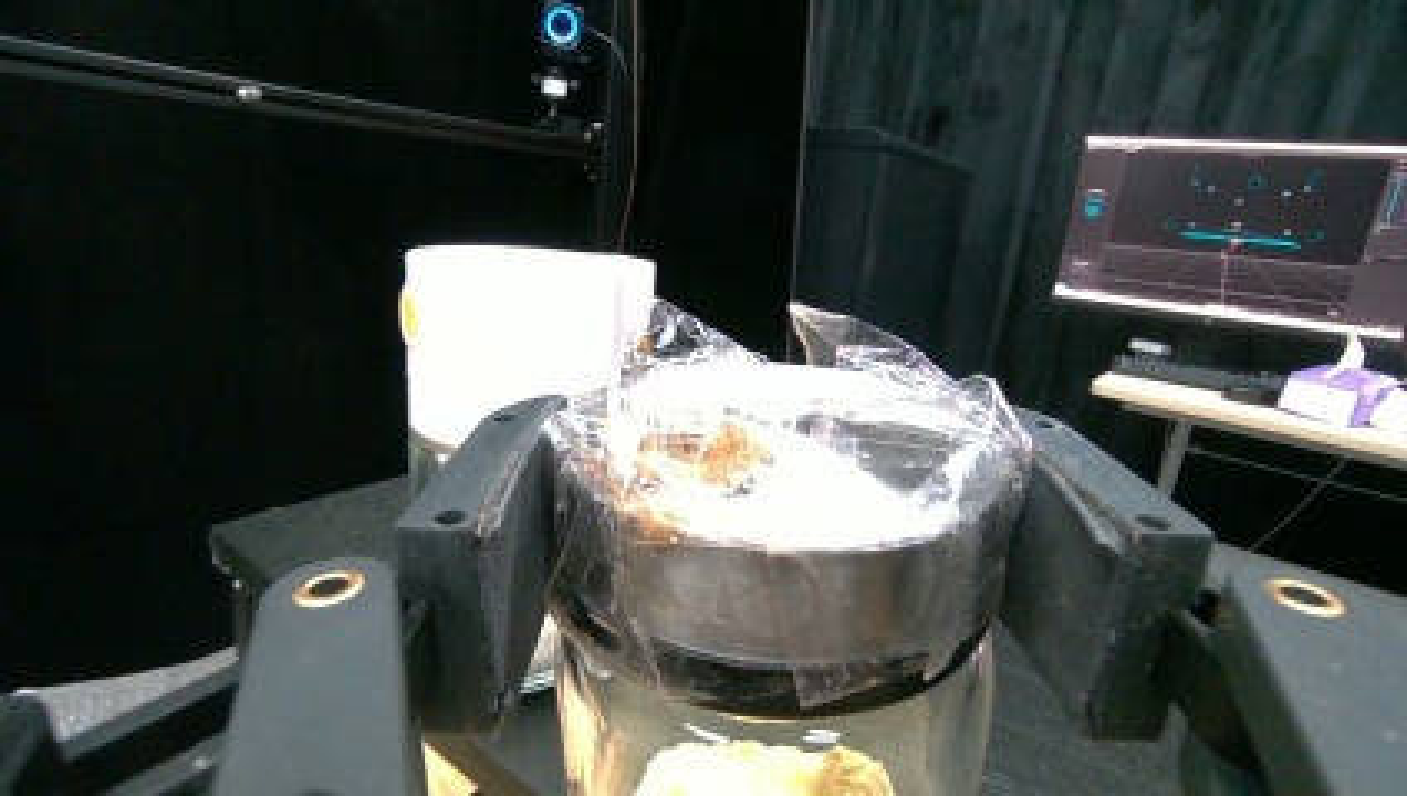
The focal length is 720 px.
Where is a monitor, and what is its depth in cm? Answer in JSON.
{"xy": [1229, 230], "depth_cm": 144.4}
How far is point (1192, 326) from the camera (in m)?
1.578
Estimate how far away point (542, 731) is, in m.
0.206
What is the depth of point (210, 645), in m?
1.211
